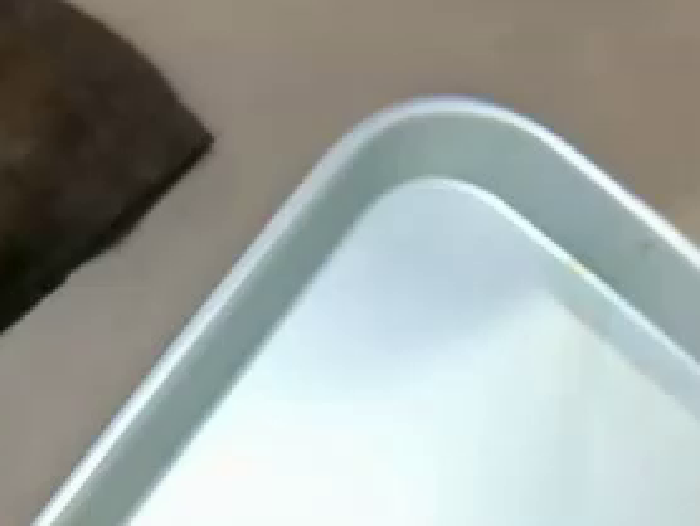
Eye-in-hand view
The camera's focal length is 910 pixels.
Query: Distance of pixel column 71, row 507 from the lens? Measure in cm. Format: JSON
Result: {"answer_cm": 20.9}
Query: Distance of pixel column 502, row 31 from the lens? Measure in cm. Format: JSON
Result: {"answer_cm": 31.6}
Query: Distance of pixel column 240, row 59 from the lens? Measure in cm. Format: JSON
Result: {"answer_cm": 29.0}
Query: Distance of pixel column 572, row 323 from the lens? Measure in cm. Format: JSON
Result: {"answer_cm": 28.3}
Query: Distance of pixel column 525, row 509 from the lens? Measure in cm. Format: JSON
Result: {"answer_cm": 26.0}
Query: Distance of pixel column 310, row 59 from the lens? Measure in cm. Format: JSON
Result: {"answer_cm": 29.5}
